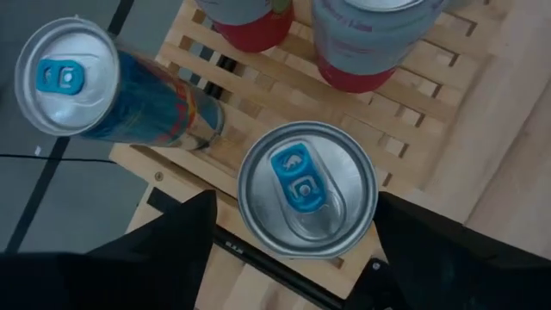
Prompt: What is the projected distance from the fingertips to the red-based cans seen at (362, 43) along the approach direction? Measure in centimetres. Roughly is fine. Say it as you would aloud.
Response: five centimetres

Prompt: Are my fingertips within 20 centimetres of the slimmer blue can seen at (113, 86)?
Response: yes

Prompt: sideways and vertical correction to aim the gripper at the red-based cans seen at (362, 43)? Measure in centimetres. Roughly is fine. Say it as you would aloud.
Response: three centimetres right, then six centimetres up

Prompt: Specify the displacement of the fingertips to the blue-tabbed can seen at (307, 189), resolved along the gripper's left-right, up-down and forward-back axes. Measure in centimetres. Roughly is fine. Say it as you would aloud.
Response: zero centimetres right, then one centimetre up, then one centimetre back

